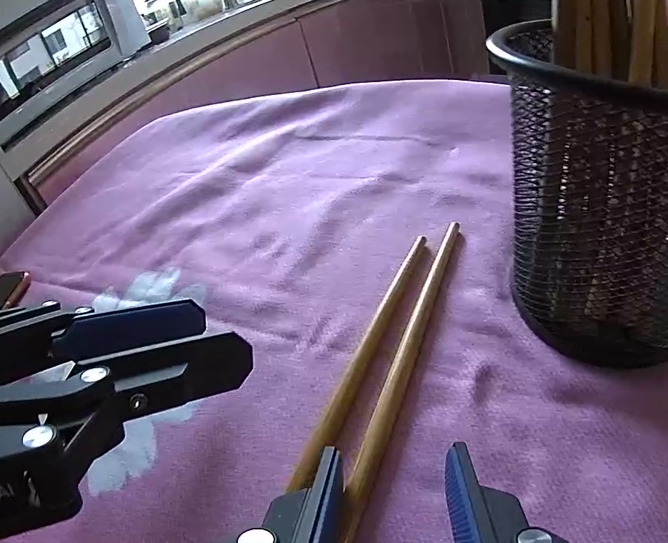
Out of the surface at (x=271, y=494) and the surface at (x=536, y=522), closest to the camera is the surface at (x=536, y=522).
The actual distance between the surface at (x=278, y=431) and the surface at (x=580, y=217) is close to 11.4 cm.
Looking at the surface at (x=646, y=135) and the surface at (x=304, y=88), what sits nearer the lens is the surface at (x=646, y=135).
